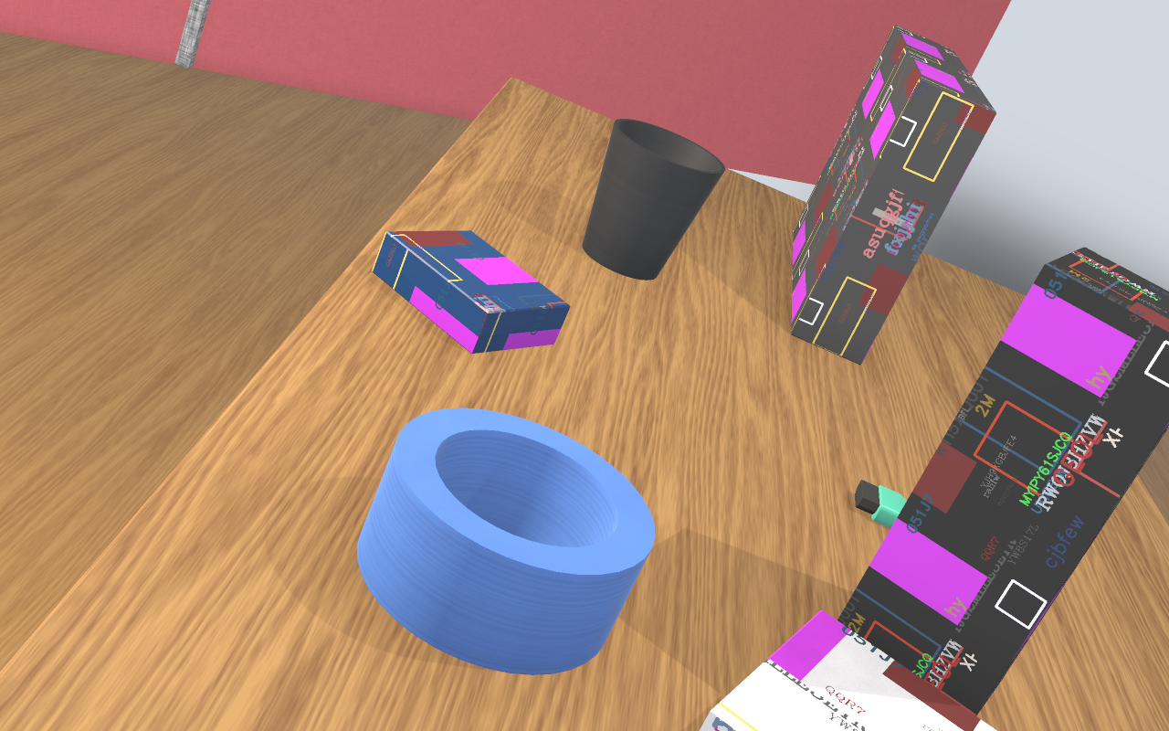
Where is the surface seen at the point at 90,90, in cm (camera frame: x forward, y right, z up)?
(342.2, -126.1, 70.3)

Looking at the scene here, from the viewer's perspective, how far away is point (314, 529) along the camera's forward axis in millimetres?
526

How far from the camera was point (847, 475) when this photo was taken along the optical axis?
770 millimetres

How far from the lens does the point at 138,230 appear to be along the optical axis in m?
2.830

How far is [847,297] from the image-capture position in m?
0.929

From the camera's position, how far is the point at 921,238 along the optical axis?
90.6cm

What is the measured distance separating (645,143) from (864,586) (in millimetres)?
453

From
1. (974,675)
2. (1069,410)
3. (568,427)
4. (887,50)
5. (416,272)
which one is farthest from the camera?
(887,50)

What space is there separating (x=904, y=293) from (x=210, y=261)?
199.6 cm

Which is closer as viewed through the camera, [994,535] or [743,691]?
[743,691]

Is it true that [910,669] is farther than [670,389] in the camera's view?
No

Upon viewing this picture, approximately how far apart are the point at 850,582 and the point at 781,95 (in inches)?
187.60

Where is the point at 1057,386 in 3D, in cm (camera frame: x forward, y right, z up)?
(52.0, 18.3, -0.8)

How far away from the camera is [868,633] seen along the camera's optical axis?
1.898 ft

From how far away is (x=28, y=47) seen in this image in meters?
3.517

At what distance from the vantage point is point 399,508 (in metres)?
0.492

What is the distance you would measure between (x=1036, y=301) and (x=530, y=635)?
0.762ft
